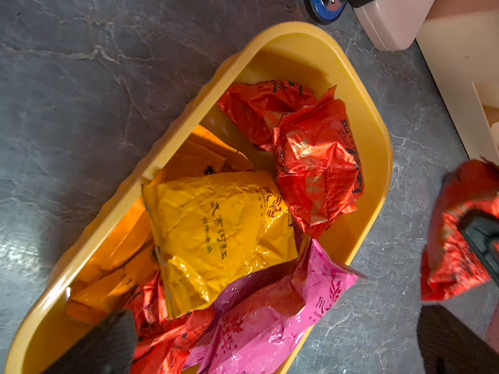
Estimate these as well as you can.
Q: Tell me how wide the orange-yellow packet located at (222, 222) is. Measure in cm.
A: 5.2 cm
